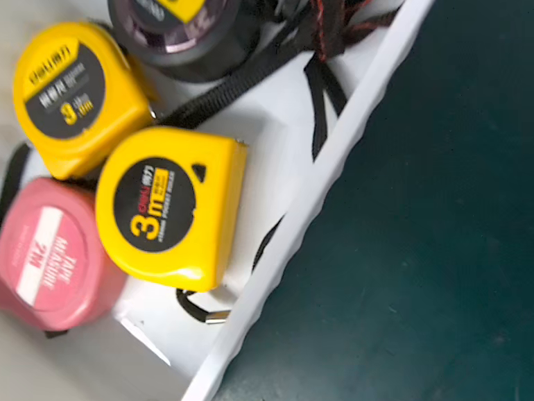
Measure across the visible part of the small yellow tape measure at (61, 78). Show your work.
Physical span ≈ 5.6 cm
Edge pixels: (31, 42), (116, 144)
Span in the image = √((116 − 31)² + (144 − 42)²) = 133 px
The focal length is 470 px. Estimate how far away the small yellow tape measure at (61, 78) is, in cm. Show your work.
Distance from the camera = focal length × physical span ÷ span in the image = 470 × 5.6 ÷ 133 = 19.8 cm
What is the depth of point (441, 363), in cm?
17.7
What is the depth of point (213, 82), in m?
0.197
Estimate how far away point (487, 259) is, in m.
0.175
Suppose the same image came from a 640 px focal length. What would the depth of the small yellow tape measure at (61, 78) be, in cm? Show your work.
Distance from the camera = focal length × physical span ÷ span in the image = 640 × 5.6 ÷ 133 = 26.9 cm
